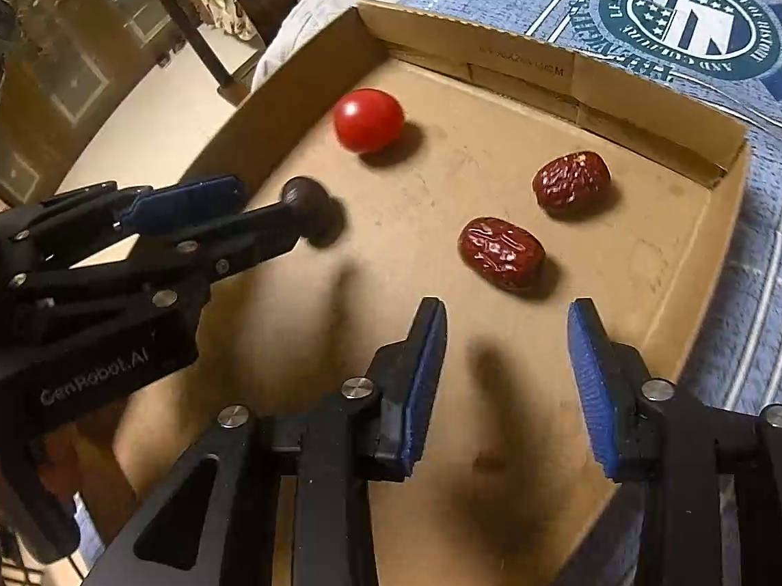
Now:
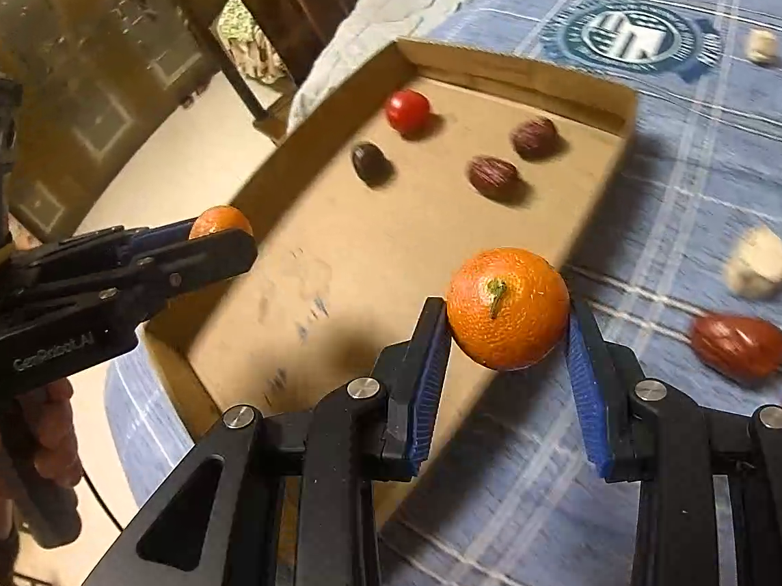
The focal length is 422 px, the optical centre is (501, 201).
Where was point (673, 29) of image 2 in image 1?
[745, 14]
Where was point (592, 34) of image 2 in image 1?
[640, 9]
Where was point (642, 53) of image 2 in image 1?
[712, 46]
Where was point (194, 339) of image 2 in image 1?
[117, 429]
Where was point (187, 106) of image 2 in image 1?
[164, 65]
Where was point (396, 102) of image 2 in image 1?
[352, 108]
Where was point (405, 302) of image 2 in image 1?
hidden
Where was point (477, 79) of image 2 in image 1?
[478, 71]
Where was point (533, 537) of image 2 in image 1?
out of view
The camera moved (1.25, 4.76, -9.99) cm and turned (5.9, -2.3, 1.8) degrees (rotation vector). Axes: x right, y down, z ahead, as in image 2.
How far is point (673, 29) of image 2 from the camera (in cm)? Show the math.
In image 1: (745, 14)
Lens distortion: too large to triangulate
Depth ≈ 32.3 cm
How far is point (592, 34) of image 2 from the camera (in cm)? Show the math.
In image 1: (640, 9)
Lens distortion: too large to triangulate
Depth ≈ 33.5 cm
